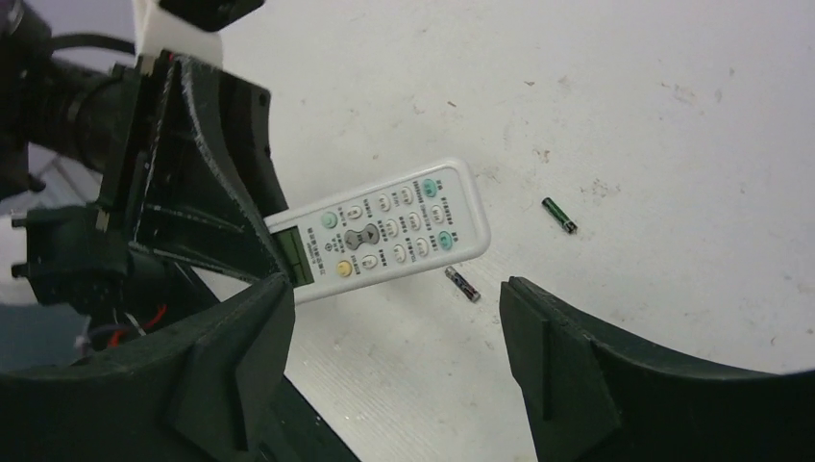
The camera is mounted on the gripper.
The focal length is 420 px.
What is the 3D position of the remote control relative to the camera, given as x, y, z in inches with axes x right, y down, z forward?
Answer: (-0.2, 0.0, 7.9)
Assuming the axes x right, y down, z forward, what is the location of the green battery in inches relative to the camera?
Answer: (5.8, -0.9, 16.5)
